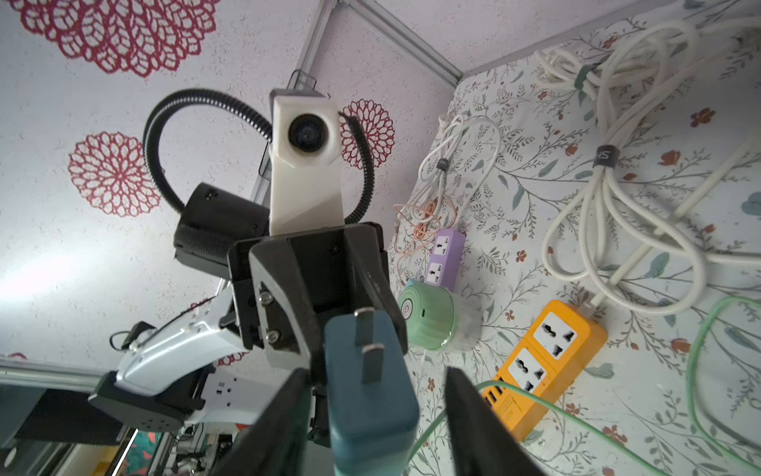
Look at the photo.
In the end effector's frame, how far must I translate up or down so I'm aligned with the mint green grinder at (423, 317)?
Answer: 16.9 centimetres down
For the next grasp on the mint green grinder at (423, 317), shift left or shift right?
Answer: right
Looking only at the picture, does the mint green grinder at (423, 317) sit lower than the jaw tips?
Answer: no
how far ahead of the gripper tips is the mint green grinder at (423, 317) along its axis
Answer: 21.3 centimetres
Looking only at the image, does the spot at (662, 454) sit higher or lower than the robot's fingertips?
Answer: lower
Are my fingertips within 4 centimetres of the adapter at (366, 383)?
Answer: yes
